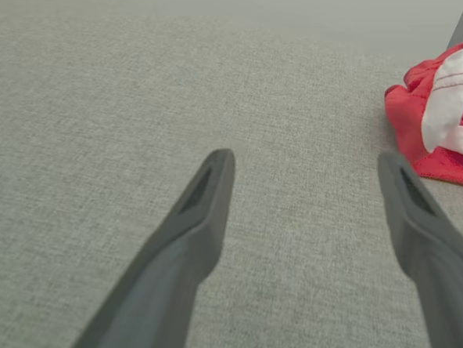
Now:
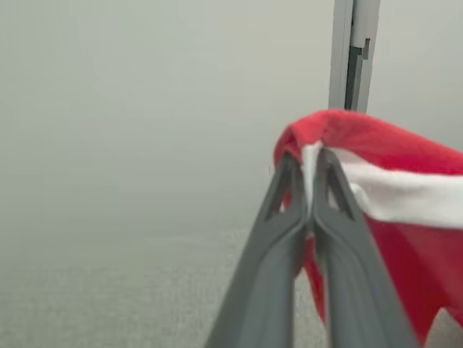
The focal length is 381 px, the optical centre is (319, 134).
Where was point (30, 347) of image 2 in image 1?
[210, 49]
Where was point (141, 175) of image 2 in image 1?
[274, 8]
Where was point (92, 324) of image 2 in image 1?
[256, 51]
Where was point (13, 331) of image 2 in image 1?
[196, 38]
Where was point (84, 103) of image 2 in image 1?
out of view
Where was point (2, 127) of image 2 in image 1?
out of view
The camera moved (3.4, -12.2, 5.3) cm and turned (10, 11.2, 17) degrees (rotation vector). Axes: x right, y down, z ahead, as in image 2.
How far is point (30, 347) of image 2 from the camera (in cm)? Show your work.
In image 1: (210, 49)
Lens distortion: too large to triangulate
Estimated depth ≈ 24.4 cm
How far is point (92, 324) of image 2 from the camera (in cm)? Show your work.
In image 1: (256, 51)
Lens distortion: too large to triangulate
Estimated depth ≈ 26.4 cm
